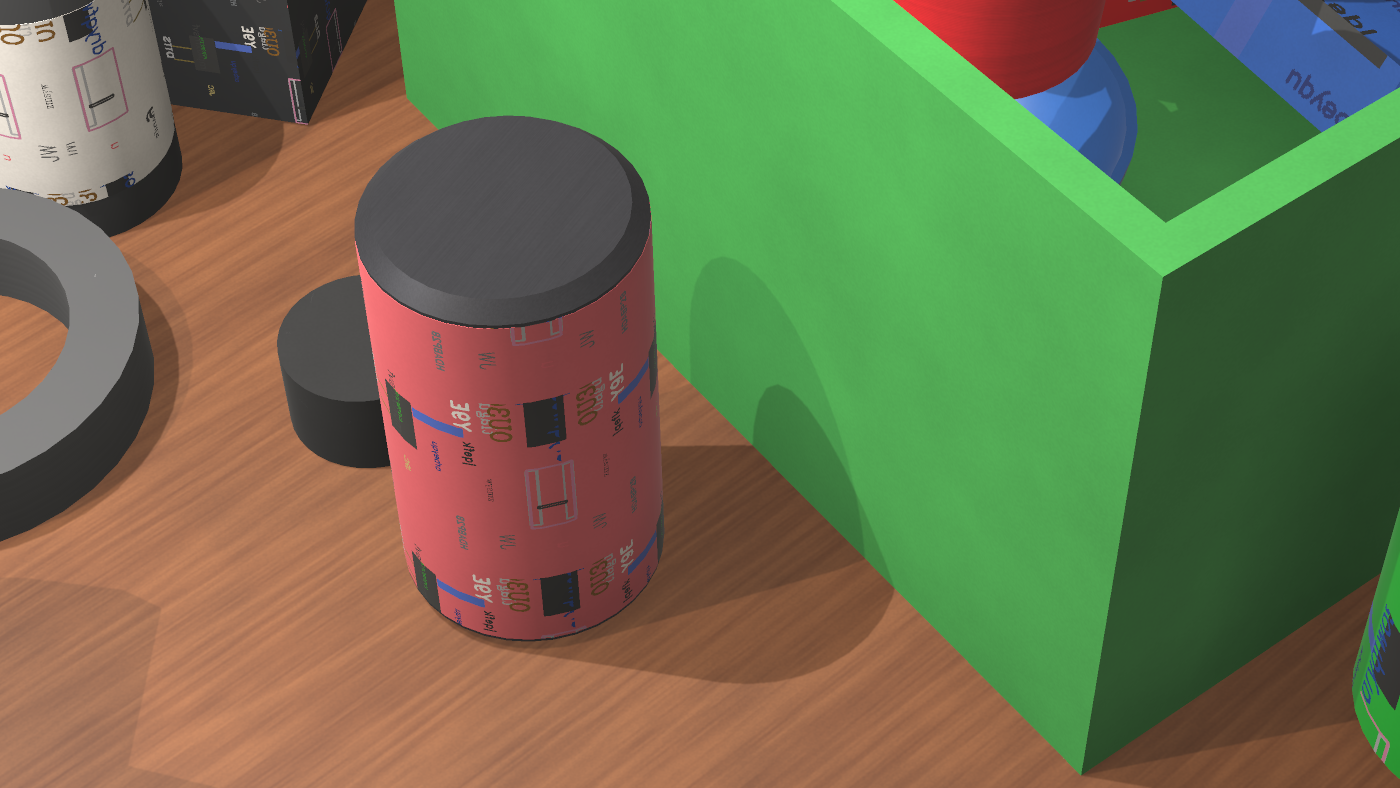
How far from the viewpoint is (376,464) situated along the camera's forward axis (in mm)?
698

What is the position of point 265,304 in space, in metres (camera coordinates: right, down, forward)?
(-0.121, -0.025, 0.740)

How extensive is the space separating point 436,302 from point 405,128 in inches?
8.79

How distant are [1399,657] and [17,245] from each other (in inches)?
14.84

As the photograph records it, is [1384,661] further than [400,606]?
No

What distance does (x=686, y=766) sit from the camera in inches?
25.05

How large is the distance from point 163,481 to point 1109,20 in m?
0.315

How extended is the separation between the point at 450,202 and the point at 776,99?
77mm

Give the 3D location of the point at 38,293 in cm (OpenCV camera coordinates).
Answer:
(-18.2, -2.8, 73.5)

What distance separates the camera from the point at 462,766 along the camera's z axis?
63.7 centimetres

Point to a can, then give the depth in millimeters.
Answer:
[517, 372], 583 millimeters

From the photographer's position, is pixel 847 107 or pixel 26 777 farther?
pixel 26 777

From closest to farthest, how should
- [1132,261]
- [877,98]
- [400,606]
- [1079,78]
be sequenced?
[1132,261] → [877,98] → [400,606] → [1079,78]

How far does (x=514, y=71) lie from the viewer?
2.357 ft

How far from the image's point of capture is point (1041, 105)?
29.93 inches

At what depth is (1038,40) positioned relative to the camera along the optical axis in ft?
2.034

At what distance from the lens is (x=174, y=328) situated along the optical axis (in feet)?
2.409

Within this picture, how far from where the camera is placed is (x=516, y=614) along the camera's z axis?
0.648 meters
